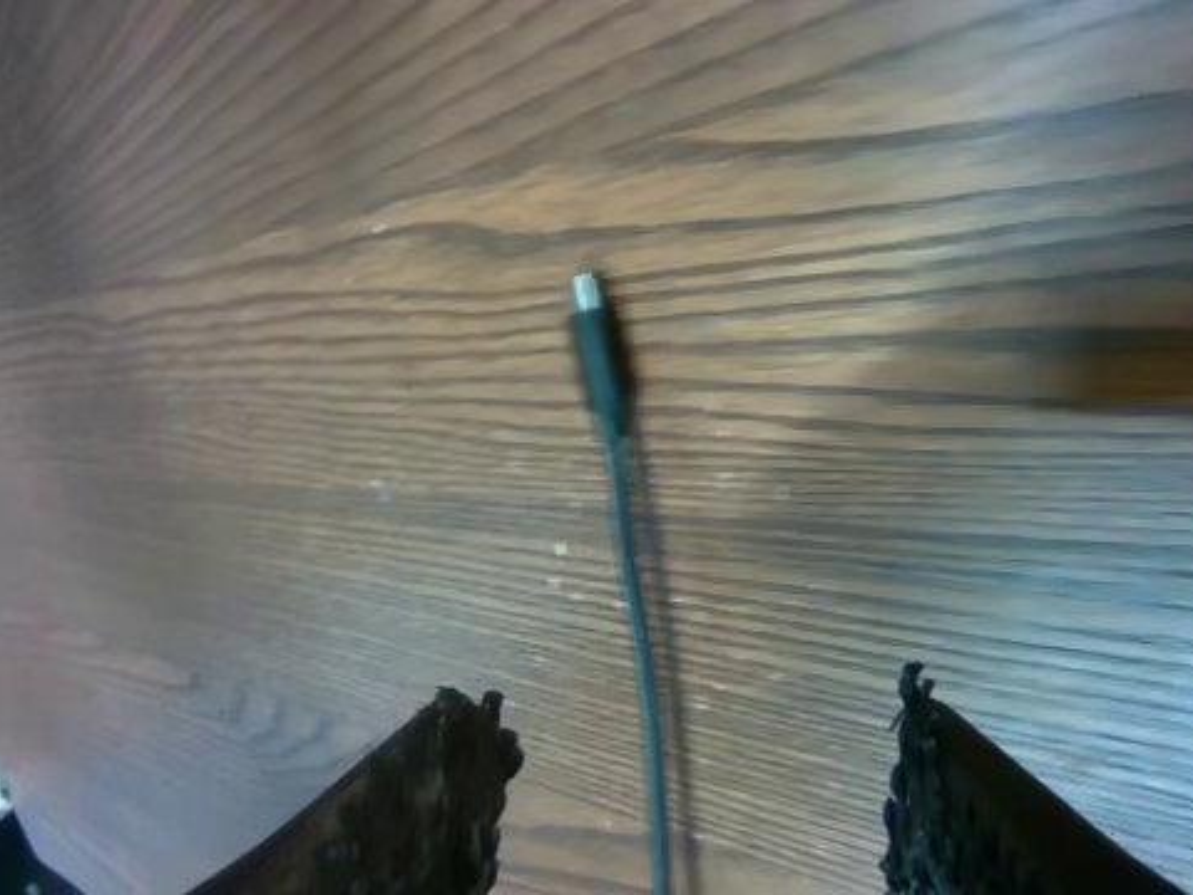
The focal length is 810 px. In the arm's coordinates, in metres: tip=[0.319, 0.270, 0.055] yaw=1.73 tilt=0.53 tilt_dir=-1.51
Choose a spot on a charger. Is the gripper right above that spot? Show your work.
Charger: pixel (632, 597)
Spot straight below the gripper: (885, 525)
Error right in the image ≈ -0.057 m
Error up in the image ≈ -0.033 m
Image right, in the arm's axes = (cos(yaw), sin(yaw)) = (cos(1.73), sin(1.73)) = (-0.159, 0.987)
Image up, in the arm's axes = (-sin(yaw), cos(yaw)) = (-0.987, -0.159)
Move = error right × image right + error up × image up = -0.057 × (-0.159, 0.987) + (-0.033) × (-0.987, -0.159) = (0.042, -0.051) m
New position = tip + move = (0.319, 0.270) + (0.042, -0.051) = (0.361, 0.219) m
Length of the move = √(0.042² + (-0.051)²) = 0.066 m
Lined up (within 0.02 m)? 0.066 ≥ 0.02, so no
